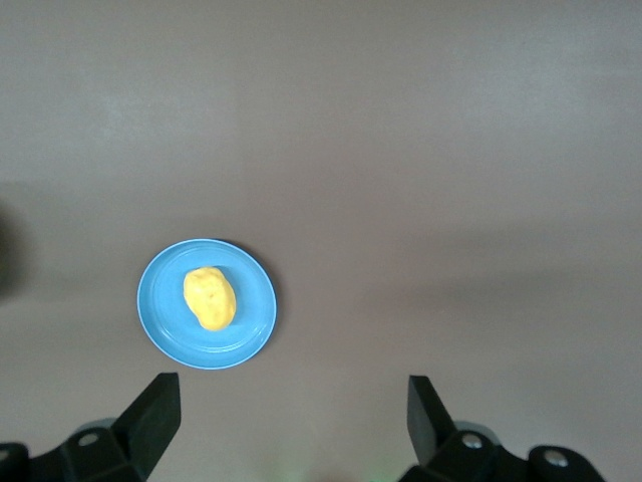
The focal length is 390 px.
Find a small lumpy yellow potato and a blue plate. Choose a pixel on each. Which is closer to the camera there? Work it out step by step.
Small lumpy yellow potato: at (208, 293), depth ≈ 51.7 cm
Blue plate: at (173, 326), depth ≈ 57.6 cm
Depths: 51.7 < 57.6
Closer: small lumpy yellow potato
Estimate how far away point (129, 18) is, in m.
0.495
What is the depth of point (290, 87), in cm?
51.4
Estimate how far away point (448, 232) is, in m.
0.555
